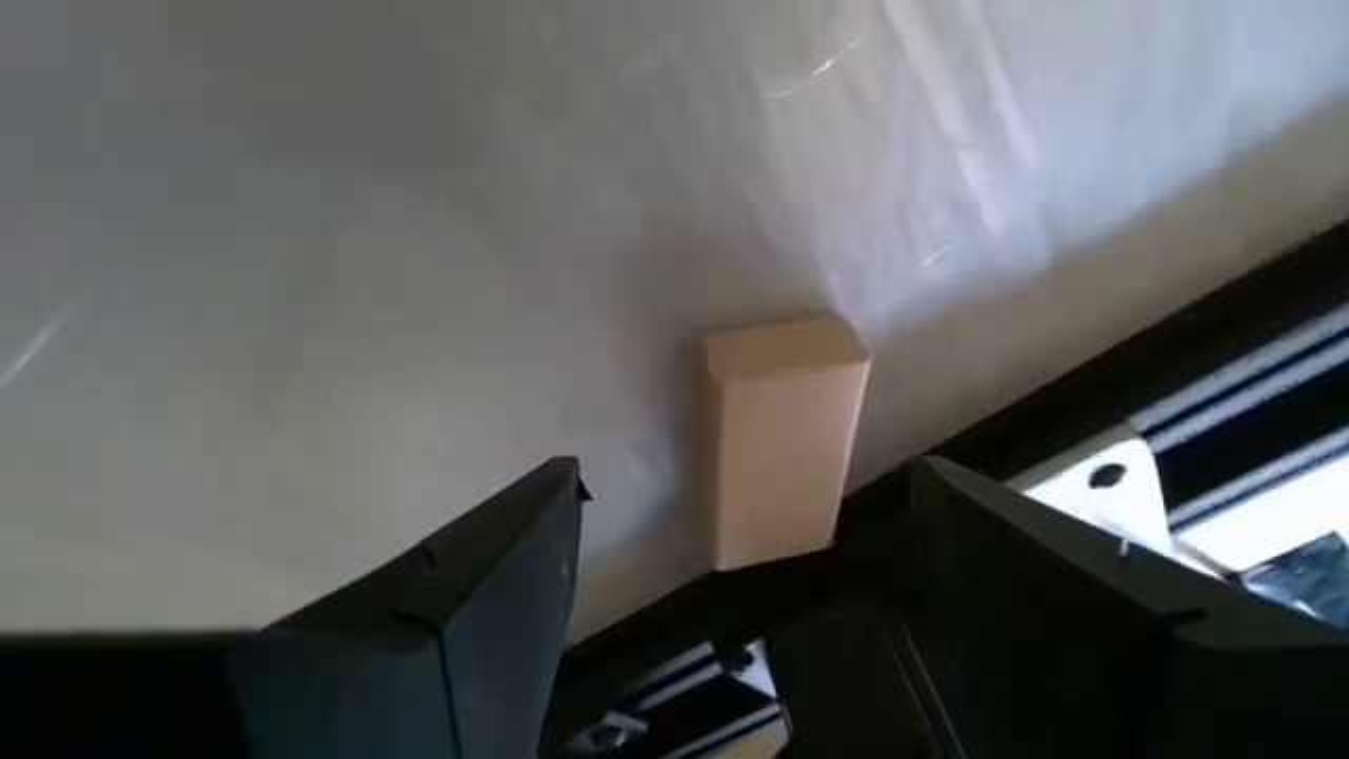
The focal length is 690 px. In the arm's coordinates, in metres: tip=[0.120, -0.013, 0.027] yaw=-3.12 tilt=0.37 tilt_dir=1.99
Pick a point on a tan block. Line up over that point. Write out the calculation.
Tan block: pixel (789, 367)
Spot straight below the gripper: (710, 395)
Offset right in the image ≈ 0.014 m
Offset up in the image ≈ 0.006 m
Image right, in the arm's axes = (cos(yaw), sin(yaw)) = (cos(-3.12), sin(-3.12)) = (-1.000, -0.022)
Image up, in the arm's axes = (-sin(yaw), cos(yaw)) = (0.022, -1.000)
Move = offset right * image right + offset up * image up = 0.014 * (-1.000, -0.022) + 0.006 * (0.022, -1.000) = (-0.014, -0.006) m
Target = tip + move = (0.120, -0.013) + (-0.014, -0.006) = (0.106, -0.019) m
Distance to move = sqrt((-0.014)^2 + (-0.006)^2) = 0.015 m
Lined up to begin with (within 0.02 m)? 0.015 < 0.02, so yes
